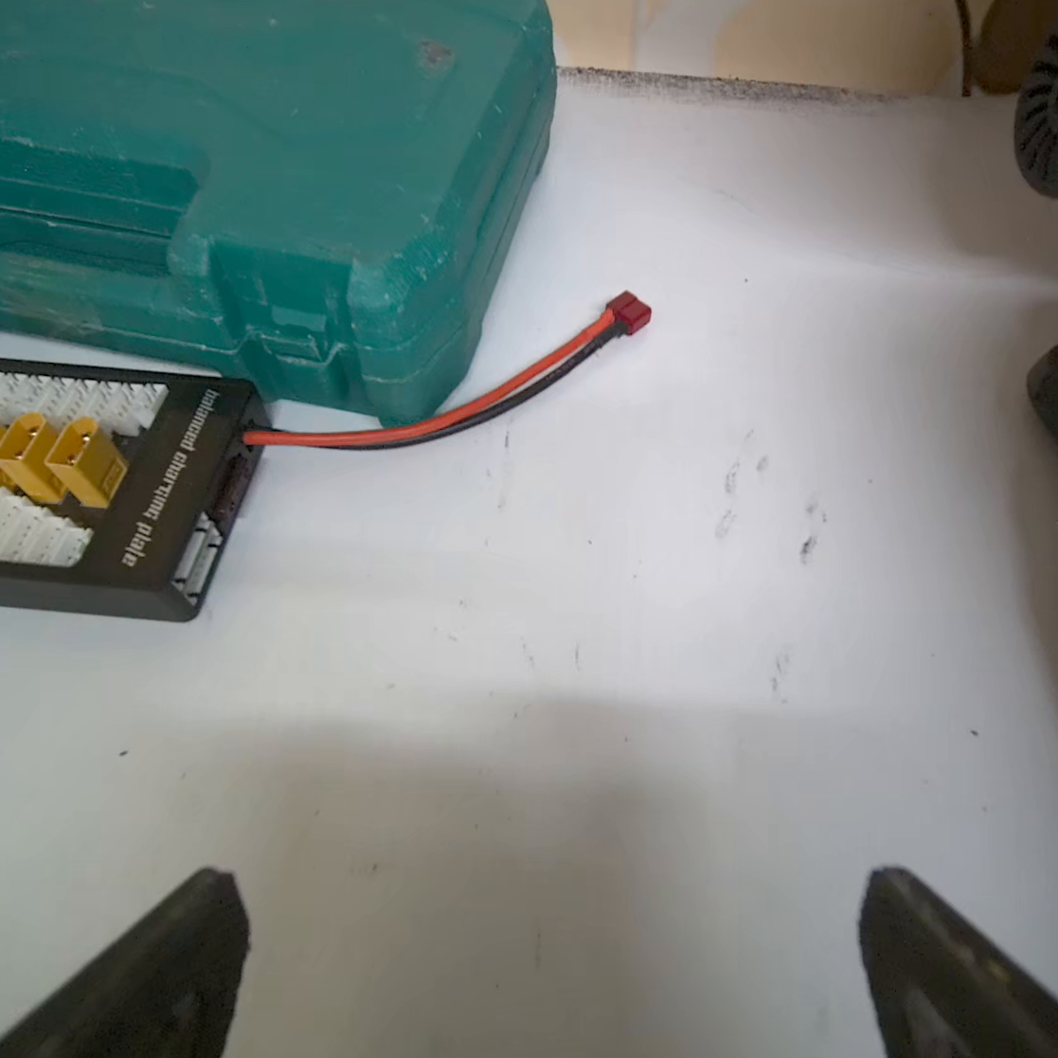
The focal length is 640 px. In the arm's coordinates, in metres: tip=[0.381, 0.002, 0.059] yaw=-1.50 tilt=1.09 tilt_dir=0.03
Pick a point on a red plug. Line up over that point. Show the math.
Red plug: at (628, 309)
Where the gripper would land: (539, 935)
Offset right in the picture ≈ 0.030 m
Offset up in the picture ≈ 0.178 m
Picture right, in the arm's axes = (cos(yaw), sin(yaw)) = (cos(-1.50), sin(-1.50)) = (0.071, -0.997)
Picture up, in the arm's axes = (-sin(yaw), cos(yaw)) = (0.997, 0.071)
Move = offset right * picture right + offset up * picture up = 0.030 * (0.071, -0.997) + 0.178 * (0.997, 0.071) = (0.180, -0.017) m
New position = tip + move = (0.381, 0.002) + (0.180, -0.017) = (0.561, -0.015) m
Distance to move = sqrt(0.180^2 + (-0.017)^2) = 0.181 m
Lined up before moving (within 0.02 m)? 0.181 >= 0.02, so no
